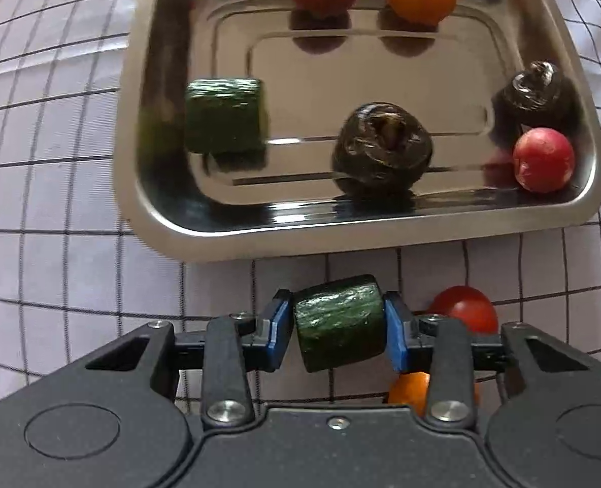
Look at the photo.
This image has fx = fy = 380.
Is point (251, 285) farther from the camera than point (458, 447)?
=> Yes.
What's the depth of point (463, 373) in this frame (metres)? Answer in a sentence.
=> Along the camera's viewing axis, point (463, 373) is 0.072 meters out.
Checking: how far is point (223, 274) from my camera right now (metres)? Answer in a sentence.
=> The camera sees point (223, 274) at a depth of 0.180 meters.
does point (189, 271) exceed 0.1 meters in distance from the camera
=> Yes.
